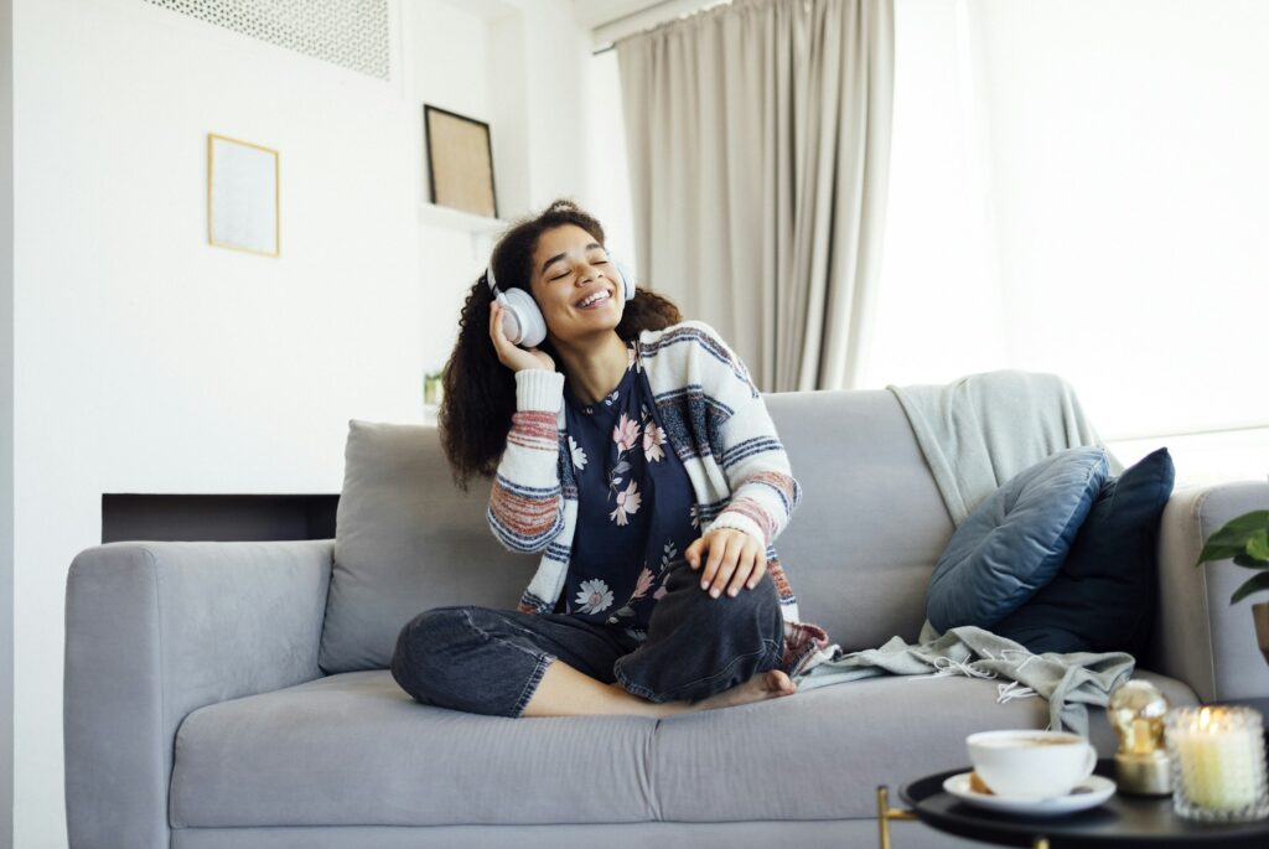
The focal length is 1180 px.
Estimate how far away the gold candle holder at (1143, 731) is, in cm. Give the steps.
Edge pixels: (1137, 679), (1140, 796)
Physical size ≈ 9.4 cm
Size in the image = √((1140 - 1137)² + (796 - 679)²) = 117 px
Distance from the camera = focal length · physical size / size in the image = 1180 · 9.4 / 117 = 94.8 cm
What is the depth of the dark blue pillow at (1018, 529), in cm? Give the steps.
Edge pixels: (931, 625), (1105, 451)
Physical size ≈ 35.4 cm
Size in the image = √((1105 - 931)² + (625 - 451)²) = 246 px
Distance from the camera = focal length · physical size / size in the image = 1180 · 35.4 / 246 = 169.8 cm
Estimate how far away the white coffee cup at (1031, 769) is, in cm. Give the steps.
Edge pixels: (968, 757), (1096, 757)
Physical size ≈ 9.5 cm
Size in the image = 1096 - 968 = 128 px
Distance from the camera = focal length · physical size / size in the image = 1180 · 9.5 / 128 = 87.6 cm
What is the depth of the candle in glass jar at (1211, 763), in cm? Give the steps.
Edge pixels: (1217, 705), (1217, 821)
Physical size ≈ 8.4 cm
Size in the image = 821 - 705 = 116 px
Distance from the camera = focal length · physical size / size in the image = 1180 · 8.4 / 116 = 85.4 cm
